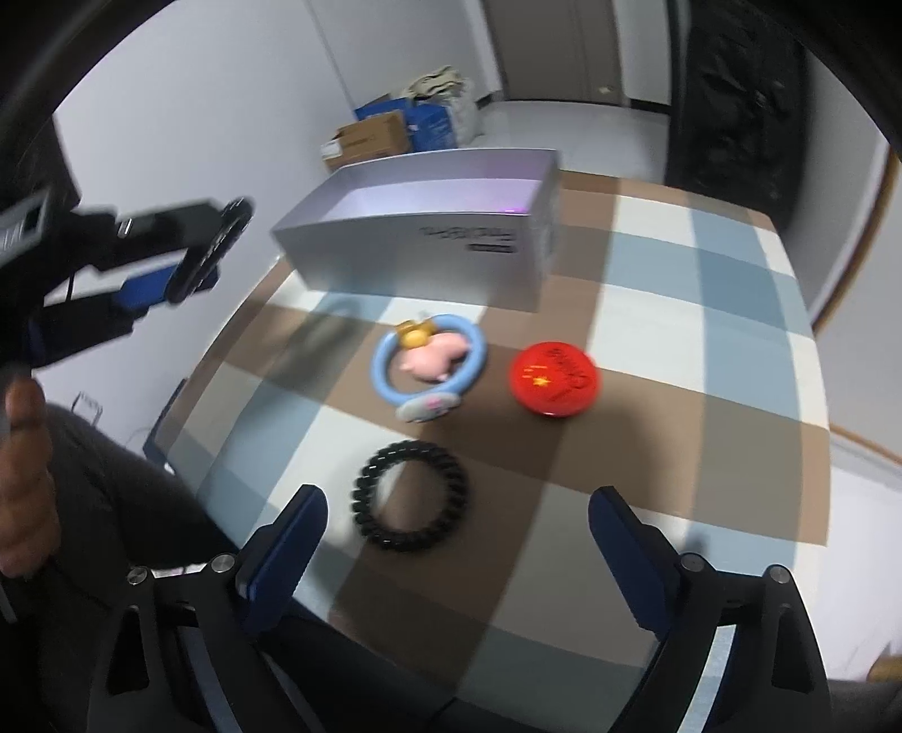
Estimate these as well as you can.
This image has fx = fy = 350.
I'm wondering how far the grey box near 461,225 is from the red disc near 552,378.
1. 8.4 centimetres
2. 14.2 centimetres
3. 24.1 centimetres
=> 1
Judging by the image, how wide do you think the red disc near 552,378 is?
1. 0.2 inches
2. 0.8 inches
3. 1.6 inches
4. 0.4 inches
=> 3
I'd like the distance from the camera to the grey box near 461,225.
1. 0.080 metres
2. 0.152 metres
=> 2
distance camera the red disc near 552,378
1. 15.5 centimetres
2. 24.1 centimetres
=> 1
